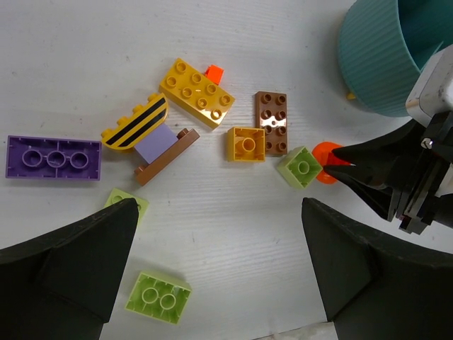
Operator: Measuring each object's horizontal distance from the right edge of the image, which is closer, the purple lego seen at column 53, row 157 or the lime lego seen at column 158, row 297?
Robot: the lime lego
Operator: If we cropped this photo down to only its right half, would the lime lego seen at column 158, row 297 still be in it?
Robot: no
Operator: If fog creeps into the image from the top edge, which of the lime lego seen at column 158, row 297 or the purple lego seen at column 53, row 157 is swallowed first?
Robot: the purple lego
